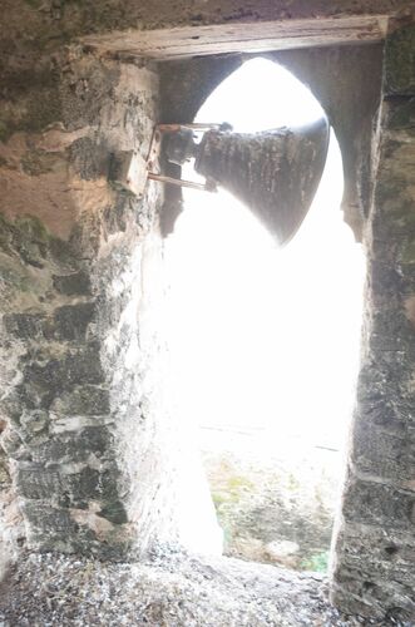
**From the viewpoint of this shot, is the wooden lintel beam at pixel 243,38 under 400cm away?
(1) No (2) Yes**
2

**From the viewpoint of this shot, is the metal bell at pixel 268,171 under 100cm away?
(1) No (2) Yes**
1

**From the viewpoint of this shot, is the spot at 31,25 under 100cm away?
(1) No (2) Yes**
1

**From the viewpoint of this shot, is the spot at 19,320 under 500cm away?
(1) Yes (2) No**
1

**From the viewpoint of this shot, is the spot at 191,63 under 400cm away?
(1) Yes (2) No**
1

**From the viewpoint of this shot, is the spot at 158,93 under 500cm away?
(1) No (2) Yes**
2

